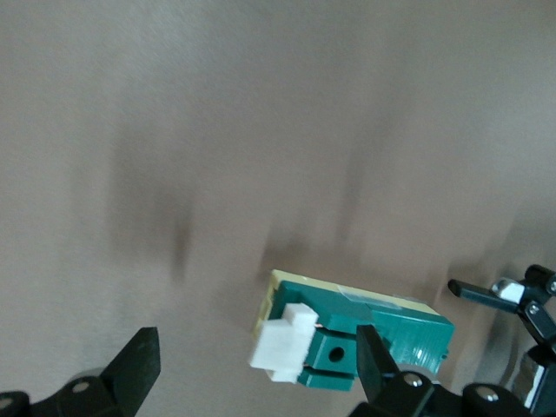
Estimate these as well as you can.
- What is the true length of the white lever, not its size in pixels? No need to be exact. Reply in plain English.
- It's about 40 mm long.
- I want to know how far the white lever is from the camera. No need to be exact. Reply in plain English.
- I'd estimate 161 mm.
